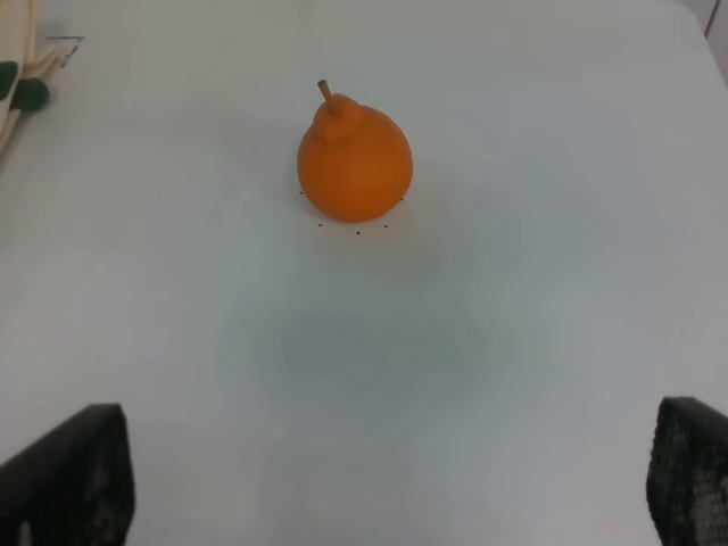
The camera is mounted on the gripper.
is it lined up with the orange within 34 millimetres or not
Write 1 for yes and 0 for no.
1
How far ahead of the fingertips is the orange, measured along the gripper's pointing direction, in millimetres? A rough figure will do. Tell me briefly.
The orange is 295 millimetres ahead.
